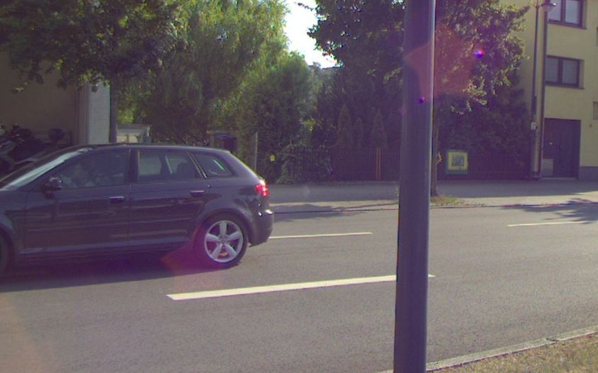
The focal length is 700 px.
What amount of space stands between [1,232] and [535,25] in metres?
21.5

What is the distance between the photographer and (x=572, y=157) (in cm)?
2597

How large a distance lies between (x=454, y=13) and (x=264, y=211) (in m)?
12.4

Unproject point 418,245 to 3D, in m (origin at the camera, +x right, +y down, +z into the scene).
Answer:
(1.70, 0.80, 9.86)

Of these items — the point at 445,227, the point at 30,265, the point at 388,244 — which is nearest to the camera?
the point at 30,265

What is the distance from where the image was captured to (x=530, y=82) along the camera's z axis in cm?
2445

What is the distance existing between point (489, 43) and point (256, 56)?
11.5 meters

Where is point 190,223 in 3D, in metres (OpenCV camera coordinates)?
(-1.20, 0.39, 7.98)

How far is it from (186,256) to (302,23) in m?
10.2

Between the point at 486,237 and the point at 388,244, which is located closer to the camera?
the point at 388,244

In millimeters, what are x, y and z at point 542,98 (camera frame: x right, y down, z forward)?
(8934, -3091, 24866)

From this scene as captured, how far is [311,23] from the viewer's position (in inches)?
657

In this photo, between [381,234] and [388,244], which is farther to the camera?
[381,234]

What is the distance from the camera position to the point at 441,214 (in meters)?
13.8

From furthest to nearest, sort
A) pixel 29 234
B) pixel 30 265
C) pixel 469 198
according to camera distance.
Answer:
pixel 469 198 → pixel 30 265 → pixel 29 234

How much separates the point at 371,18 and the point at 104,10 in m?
6.11

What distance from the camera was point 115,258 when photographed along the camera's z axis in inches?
334

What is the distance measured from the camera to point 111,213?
766 cm

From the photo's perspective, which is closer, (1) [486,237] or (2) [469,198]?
(1) [486,237]

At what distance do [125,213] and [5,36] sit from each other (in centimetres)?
809

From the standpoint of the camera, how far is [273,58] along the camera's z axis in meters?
26.1

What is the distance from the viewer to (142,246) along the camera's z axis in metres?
7.92

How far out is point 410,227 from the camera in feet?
38.1
